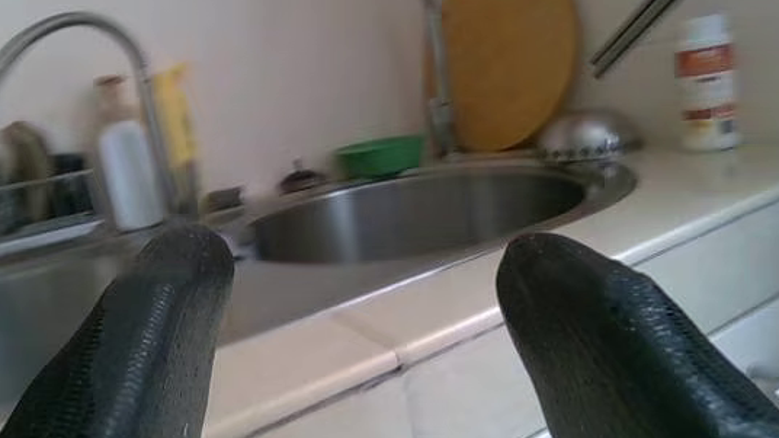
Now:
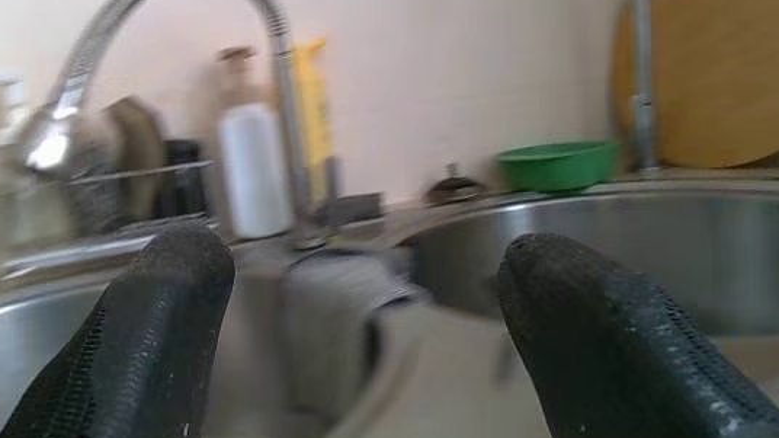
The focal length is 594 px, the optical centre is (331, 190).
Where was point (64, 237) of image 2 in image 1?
out of view
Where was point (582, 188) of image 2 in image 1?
[397, 172]
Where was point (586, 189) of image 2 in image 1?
[401, 173]
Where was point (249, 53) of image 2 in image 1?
[122, 79]
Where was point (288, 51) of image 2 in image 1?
[150, 79]
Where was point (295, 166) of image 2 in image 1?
[163, 169]
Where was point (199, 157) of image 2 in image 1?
[84, 167]
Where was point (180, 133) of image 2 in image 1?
[67, 147]
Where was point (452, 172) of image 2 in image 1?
[298, 166]
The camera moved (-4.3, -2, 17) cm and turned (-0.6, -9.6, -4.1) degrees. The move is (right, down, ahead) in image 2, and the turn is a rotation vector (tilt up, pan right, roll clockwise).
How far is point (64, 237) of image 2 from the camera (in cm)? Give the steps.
Same point in image 1: out of view, so can't triangulate
Estimated depth ~ 54.7 cm
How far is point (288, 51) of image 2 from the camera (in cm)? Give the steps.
Same point in image 1: (150, 79)
Lens distortion: small
Corrected for the turn = (150, 79) rotated by (0.6, 9.6, 4.1) degrees = (262, 68)
Shift in x = 262 - 288 = -26 px
Pixels from centre = 262 - 331 = -69 px
Depth = (focal length * move right - pixels from centre * move ahead) / shift = (594 * (-4.3) - (-69) * 17) / (-26) = (-2554.2 - (-1173)) / (-26) = -1381.2 / (-26) = 53.1 cm
